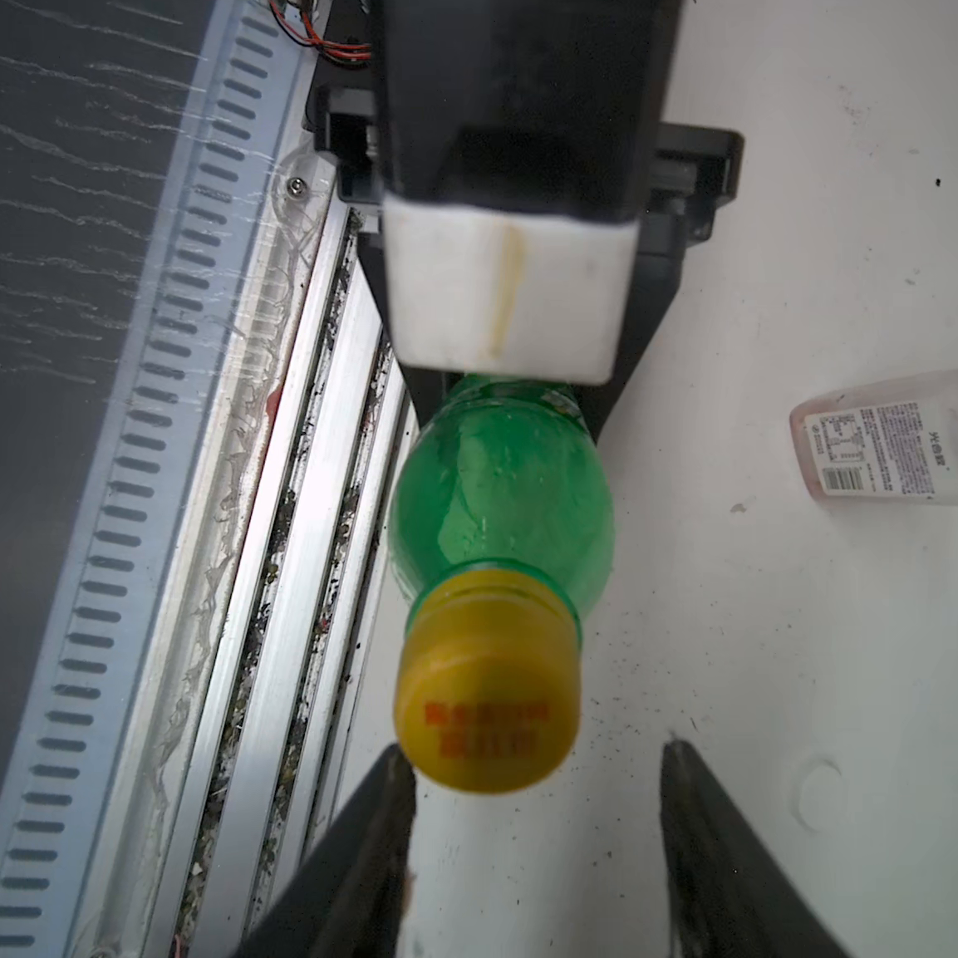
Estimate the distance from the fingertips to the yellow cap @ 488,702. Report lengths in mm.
22 mm.
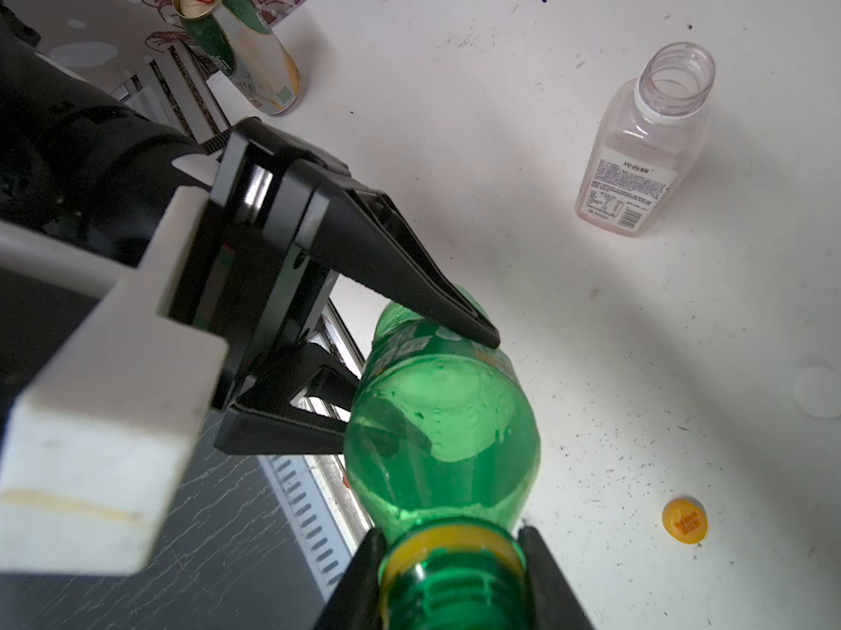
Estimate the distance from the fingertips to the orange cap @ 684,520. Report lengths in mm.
291 mm.
